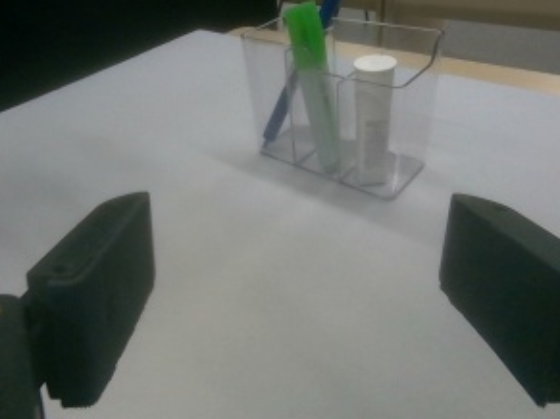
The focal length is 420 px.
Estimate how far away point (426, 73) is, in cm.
25.7
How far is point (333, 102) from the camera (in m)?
0.28
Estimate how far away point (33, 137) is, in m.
0.43
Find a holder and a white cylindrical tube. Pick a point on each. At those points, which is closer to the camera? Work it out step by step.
Holder: pixel (291, 135), depth ≈ 32.2 cm
White cylindrical tube: pixel (374, 66), depth ≈ 25.7 cm
Depths: 25.7 < 32.2
Closer: white cylindrical tube
